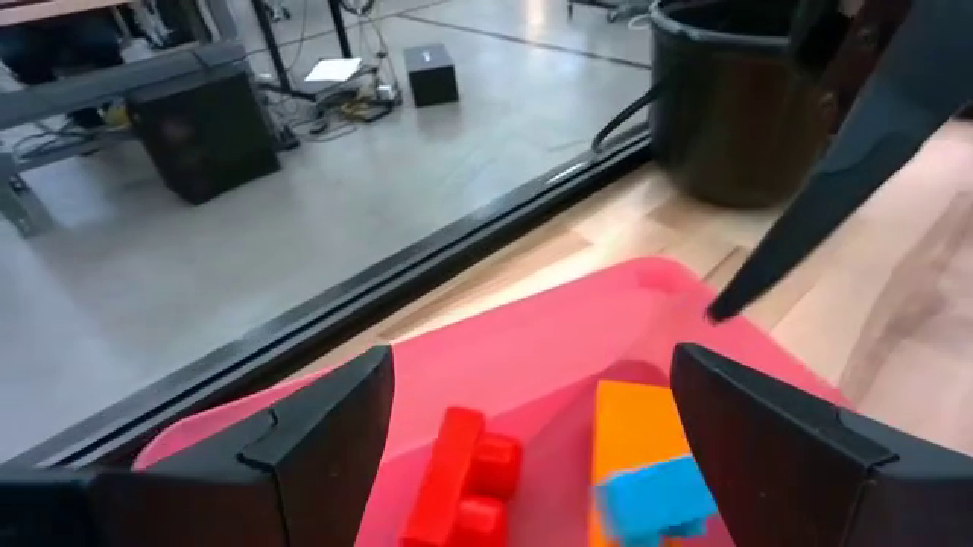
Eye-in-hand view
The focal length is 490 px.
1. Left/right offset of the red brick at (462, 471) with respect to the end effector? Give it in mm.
22 millimetres left
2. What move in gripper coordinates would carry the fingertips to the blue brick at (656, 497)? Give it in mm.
43 millimetres right, then 65 millimetres down, then 28 millimetres forward
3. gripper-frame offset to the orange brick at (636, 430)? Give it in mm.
53 millimetres right, then 80 millimetres down, then 82 millimetres forward
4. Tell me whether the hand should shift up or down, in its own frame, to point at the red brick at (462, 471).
down
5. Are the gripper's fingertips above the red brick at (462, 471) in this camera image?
yep
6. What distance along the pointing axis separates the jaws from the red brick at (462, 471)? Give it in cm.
~7.3 centimetres
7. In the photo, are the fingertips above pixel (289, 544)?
yep
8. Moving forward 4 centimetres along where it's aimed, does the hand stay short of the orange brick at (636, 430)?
yep
